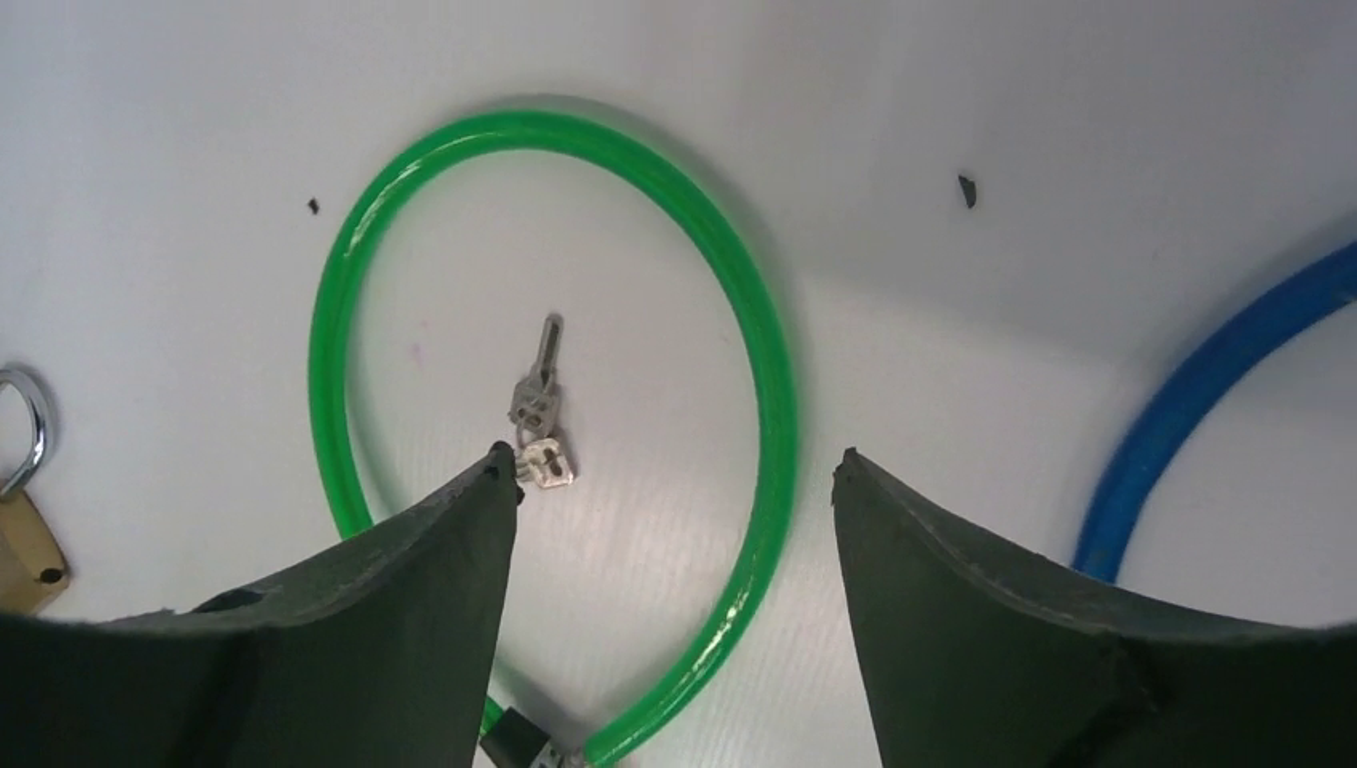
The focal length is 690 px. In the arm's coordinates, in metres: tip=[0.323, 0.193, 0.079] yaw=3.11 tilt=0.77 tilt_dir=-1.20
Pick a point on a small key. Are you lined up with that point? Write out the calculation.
Small key: pixel (535, 408)
Going straight down, the gripper lands at: (754, 400)
Offset right in the image ≈ -0.079 m
Offset up in the image ≈ -0.009 m
Image right, in the arm's axes = (cos(yaw), sin(yaw)) = (cos(3.11), sin(3.11)) = (-1.000, 0.032)
Image up, in the arm's axes = (-sin(yaw), cos(yaw)) = (-0.032, -1.000)
Move = offset right · image right + offset up · image up = -0.079 · (-1.000, 0.032) + (-0.009) · (-0.032, -1.000) = (0.079, 0.006) m
New position = tip + move = (0.323, 0.193) + (0.079, 0.006) = (0.402, 0.199) m
Length of the move = √(0.079² + 0.006²) = 0.079 m
Lined up (within 0.02 m)? 0.079 ≥ 0.02, so no
